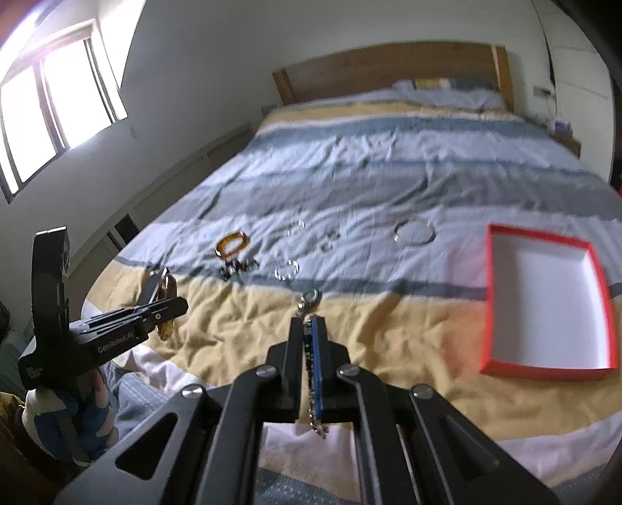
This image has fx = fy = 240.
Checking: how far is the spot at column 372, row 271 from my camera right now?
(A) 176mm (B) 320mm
(B)

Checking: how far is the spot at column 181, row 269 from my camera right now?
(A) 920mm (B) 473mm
(B)

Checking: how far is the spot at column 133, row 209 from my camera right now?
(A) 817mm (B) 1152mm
(B)

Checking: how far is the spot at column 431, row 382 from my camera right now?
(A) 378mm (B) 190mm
(B)

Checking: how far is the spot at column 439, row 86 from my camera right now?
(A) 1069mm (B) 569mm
(A)

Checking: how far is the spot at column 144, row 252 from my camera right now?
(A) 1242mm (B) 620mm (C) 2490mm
(B)

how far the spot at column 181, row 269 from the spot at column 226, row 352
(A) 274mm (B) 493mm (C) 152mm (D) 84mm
(A)

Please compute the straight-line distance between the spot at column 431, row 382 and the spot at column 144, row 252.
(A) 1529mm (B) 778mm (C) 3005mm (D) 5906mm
(B)

